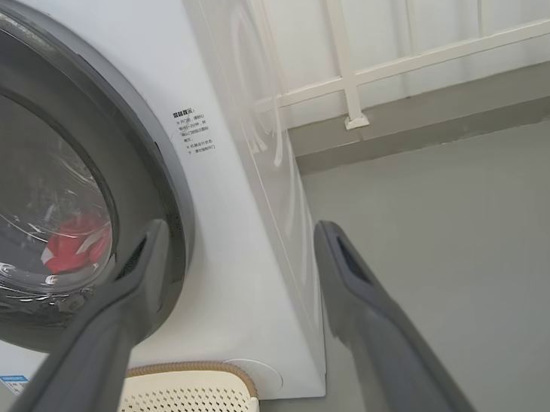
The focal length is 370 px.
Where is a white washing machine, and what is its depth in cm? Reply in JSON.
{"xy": [13, 87], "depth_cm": 35.5}
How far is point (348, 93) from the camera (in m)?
1.245
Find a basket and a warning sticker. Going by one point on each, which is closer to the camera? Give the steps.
Basket: pixel (190, 400), depth ≈ 59.2 cm
Warning sticker: pixel (190, 120), depth ≈ 36.6 cm
Depths: 36.6 < 59.2
Closer to the camera: warning sticker
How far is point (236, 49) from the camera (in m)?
0.480
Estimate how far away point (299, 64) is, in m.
1.294
